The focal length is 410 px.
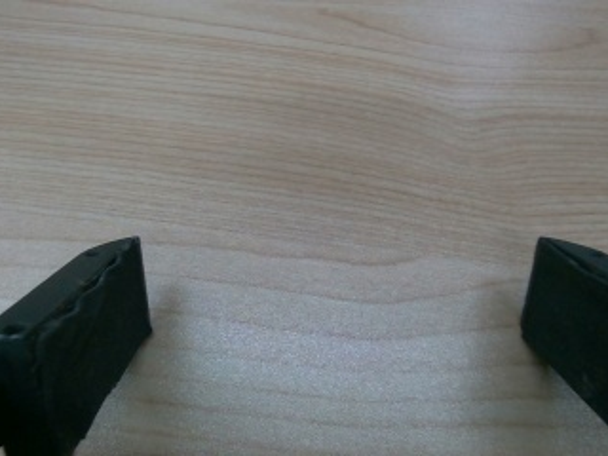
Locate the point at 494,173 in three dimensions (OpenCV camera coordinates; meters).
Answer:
(0.055, -0.016, 0.120)

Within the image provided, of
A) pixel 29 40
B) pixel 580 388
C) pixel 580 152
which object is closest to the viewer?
pixel 580 388

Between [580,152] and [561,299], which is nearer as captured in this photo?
[561,299]

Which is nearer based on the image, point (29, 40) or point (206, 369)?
point (206, 369)

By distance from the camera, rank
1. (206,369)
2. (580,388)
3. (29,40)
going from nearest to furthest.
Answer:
(580,388) < (206,369) < (29,40)

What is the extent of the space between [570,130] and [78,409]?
0.146 metres

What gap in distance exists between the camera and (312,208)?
11.5 centimetres

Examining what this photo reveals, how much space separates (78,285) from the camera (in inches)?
2.58

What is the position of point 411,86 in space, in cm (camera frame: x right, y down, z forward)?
(3.5, -4.6, 13.5)

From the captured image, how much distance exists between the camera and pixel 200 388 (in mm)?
93

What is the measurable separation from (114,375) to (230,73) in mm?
102

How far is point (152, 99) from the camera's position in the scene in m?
0.132

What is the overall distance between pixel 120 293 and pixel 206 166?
55 millimetres

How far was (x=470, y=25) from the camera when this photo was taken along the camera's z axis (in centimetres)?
14.9

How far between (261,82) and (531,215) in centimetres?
9.1

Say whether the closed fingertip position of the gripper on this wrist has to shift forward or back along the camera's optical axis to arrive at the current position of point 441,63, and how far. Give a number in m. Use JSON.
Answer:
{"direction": "forward", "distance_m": 0.028}

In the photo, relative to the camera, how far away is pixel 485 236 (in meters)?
0.111

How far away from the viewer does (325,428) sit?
0.090 meters

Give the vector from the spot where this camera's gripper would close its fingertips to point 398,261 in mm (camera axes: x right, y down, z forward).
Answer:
(17, 2, -5)

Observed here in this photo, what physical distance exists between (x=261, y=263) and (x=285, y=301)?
1.2cm

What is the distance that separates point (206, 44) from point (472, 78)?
3.60 inches

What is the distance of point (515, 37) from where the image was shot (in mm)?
146

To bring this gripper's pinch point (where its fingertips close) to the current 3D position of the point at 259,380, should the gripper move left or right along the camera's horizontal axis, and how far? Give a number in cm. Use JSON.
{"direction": "left", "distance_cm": 1.8}

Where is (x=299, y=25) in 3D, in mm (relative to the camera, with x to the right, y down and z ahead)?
(-2, -73, 148)

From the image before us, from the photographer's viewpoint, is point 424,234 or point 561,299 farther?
point 424,234

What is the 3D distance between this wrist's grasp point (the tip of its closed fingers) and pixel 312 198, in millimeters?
16

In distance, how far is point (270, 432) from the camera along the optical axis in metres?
0.089
